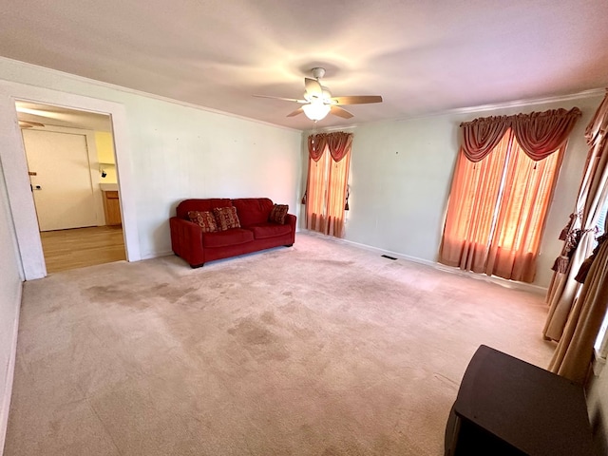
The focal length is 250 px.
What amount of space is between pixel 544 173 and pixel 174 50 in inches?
168

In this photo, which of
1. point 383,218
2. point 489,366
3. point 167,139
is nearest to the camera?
point 489,366

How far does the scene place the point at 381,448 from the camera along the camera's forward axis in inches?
51.4

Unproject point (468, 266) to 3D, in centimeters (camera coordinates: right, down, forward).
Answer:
(247, 58, 368)

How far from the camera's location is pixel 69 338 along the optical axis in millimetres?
2016

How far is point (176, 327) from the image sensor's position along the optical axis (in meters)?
2.22

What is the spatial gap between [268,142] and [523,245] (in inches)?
181

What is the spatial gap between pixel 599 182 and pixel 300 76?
9.29 ft

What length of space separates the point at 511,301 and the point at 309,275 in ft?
8.25

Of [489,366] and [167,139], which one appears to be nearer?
[489,366]

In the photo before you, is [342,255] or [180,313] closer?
[180,313]

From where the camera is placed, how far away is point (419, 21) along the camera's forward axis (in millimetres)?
1601

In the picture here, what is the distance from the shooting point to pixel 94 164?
568cm

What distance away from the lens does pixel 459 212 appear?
12.2ft

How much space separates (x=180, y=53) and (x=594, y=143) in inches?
157

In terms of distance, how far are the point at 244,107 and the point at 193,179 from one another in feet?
4.83

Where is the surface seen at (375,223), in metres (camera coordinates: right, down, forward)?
(1.39, -0.08, 4.75)

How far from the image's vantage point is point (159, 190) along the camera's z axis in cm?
389

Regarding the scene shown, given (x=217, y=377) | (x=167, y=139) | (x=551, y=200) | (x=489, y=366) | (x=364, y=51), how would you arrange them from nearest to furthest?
(x=489, y=366) → (x=217, y=377) → (x=364, y=51) → (x=551, y=200) → (x=167, y=139)

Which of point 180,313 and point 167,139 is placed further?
point 167,139

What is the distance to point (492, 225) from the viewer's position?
3443 millimetres

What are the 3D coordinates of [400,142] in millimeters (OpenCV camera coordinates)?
(1674, -1492, 4270)

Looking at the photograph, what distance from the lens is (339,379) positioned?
5.72 feet
